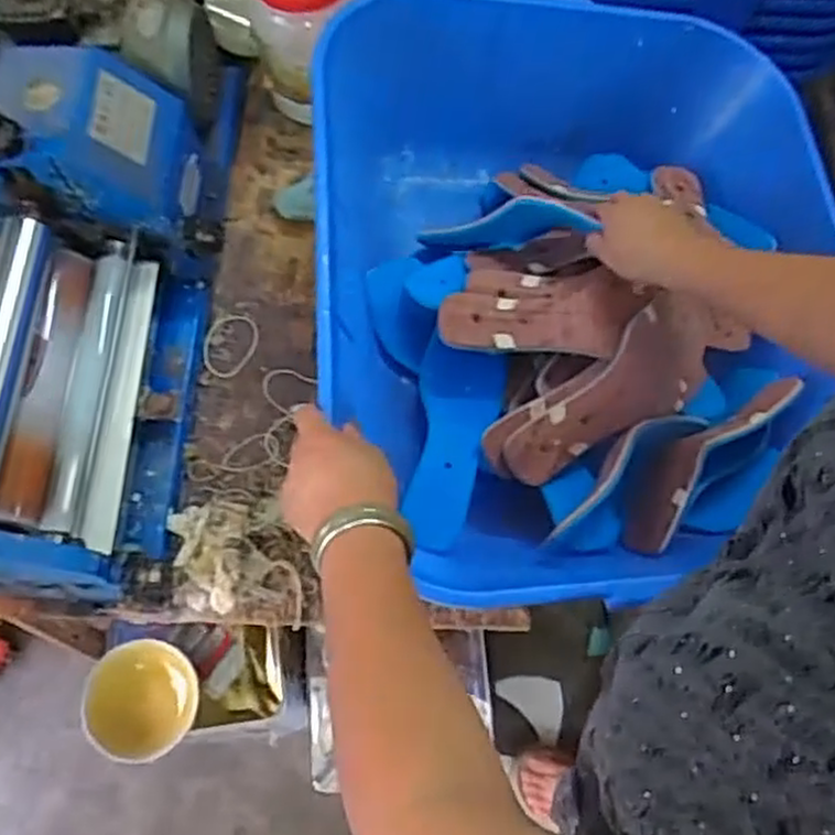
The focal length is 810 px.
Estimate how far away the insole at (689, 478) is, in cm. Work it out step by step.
Opposite edges: (785, 378), (629, 550)
True span ~ 21.5 cm
Span in pixels = sqrt((785 - 629)**2 + (550 - 378)**2) = 232 px
Depth = focal length * true span / span in pixels = 810 * 21.5 / 232 = 75.1 cm
